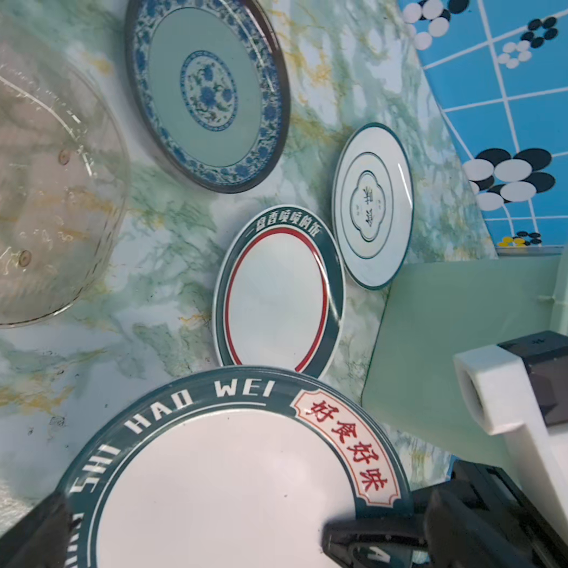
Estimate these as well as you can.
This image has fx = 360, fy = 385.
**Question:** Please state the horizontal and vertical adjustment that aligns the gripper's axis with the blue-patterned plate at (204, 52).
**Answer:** The alignment correction needed for the blue-patterned plate at (204, 52) in the gripper frame is 2.9 centimetres to the left and 12.2 centimetres up.

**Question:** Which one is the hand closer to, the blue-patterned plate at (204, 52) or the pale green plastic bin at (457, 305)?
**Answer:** It's the blue-patterned plate that's closer.

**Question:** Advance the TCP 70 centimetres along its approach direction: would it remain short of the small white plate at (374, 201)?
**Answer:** no

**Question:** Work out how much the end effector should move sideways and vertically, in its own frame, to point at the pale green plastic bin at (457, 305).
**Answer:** Move the gripper 24.7 centimetres to the right and 10.5 centimetres down.

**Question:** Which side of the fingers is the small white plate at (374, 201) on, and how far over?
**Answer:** Approximately 16.2 centimetres to the right.

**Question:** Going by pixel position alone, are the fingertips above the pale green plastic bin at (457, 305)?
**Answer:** No.

